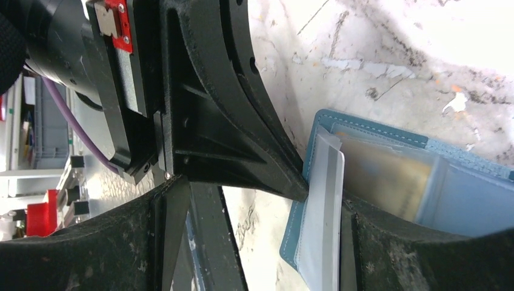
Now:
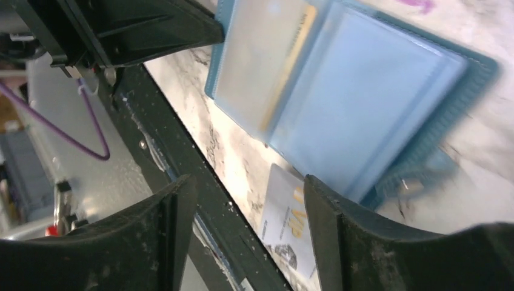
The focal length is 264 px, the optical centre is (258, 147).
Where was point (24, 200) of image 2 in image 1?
[39, 146]
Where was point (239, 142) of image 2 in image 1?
[280, 244]
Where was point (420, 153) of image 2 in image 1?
out of view
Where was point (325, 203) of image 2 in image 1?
on the gripper
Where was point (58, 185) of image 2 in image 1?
[73, 158]
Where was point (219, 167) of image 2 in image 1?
[245, 252]
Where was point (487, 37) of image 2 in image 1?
out of view
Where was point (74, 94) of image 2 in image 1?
hidden
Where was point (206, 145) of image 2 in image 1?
[240, 221]
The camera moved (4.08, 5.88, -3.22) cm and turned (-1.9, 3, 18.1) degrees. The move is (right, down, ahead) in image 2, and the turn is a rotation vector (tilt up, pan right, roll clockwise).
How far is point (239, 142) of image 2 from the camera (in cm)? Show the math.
Same point in image 1: (280, 244)
Lens distortion: small
Corrected for the turn = (280, 244) rotated by (1.9, -3, -18.1) degrees = (293, 225)
Disparity in y = 225 - 142 = 83 px
Pixels from centre = 225 - 147 = 78 px
Depth = (focal length · move down - pixels from centre · move ahead) / disparity = (264 · 5.88 - 78 · (-3.22)) / 83 = (1552.32 - (-251.16)) / 83 = 1803.48 / 83 = 21.7 cm
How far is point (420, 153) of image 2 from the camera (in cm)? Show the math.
Same point in image 1: out of view, so can't triangulate
Depth ≈ 13.2 cm
